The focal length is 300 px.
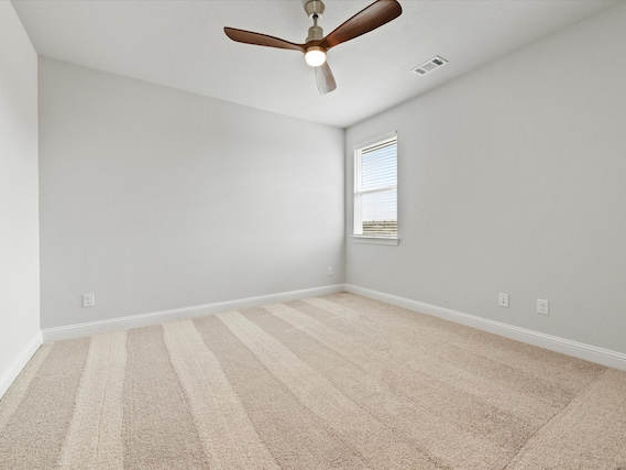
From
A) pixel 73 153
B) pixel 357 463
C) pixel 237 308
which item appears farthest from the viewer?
pixel 237 308

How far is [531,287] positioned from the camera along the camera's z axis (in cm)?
243

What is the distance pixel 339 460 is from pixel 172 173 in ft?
9.78

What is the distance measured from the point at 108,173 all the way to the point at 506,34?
3648mm

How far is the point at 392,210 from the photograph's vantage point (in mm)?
3780

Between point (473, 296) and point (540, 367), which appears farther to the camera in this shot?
point (473, 296)

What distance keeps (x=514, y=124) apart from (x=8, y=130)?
3793 millimetres

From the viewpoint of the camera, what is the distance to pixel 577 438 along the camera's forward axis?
53.1 inches

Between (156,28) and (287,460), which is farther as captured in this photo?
(156,28)

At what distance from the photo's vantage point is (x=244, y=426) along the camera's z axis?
147 cm

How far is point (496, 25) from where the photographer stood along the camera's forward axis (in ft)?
7.16

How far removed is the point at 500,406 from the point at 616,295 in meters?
1.26

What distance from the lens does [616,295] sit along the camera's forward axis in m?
1.99

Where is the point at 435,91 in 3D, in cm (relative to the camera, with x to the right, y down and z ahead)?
(132, -154, 317)

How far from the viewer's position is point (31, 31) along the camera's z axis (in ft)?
7.48

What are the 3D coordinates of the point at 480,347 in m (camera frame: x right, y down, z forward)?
(1.36, 0.92, 2.38)

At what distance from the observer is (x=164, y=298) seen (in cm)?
314

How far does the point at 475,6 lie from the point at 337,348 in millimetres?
2668

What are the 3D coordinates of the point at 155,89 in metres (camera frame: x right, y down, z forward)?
(-1.62, -1.50, 3.08)

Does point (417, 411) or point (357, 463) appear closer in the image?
point (357, 463)

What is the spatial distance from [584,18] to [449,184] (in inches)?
59.5

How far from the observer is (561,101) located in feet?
7.36

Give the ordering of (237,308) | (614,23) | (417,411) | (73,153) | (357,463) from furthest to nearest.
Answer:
1. (237,308)
2. (73,153)
3. (614,23)
4. (417,411)
5. (357,463)
